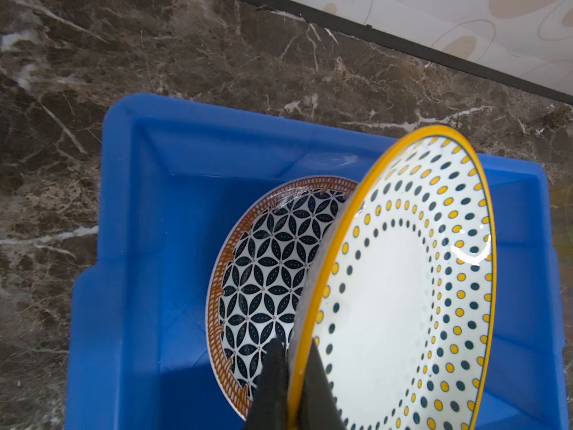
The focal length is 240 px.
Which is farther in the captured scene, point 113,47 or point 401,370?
point 113,47

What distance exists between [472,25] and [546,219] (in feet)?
0.901

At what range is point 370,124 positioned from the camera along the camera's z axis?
0.940 ft

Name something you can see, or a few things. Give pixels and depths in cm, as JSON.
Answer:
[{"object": "lattice plate", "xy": [263, 275], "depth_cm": 21.2}]

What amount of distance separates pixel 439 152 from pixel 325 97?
0.555ft

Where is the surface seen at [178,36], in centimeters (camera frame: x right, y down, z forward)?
(-9.8, -15.1, 22.0)

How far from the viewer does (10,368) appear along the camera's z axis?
0.549 ft

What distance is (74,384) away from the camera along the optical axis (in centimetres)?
10.2

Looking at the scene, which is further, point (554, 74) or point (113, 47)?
point (554, 74)

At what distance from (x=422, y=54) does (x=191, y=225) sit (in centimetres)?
36.9

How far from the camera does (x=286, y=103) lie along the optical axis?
0.251 metres

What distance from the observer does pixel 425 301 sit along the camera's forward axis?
0.179 metres

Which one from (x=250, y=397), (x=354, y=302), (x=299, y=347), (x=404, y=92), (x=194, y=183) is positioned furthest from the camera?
(x=404, y=92)

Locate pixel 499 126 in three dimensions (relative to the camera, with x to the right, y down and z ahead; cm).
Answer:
(33.7, -13.0, 37.3)

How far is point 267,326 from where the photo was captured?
211 millimetres

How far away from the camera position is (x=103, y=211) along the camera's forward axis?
4.31 inches

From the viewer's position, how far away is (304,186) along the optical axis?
20.3 cm

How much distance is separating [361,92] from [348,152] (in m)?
0.162
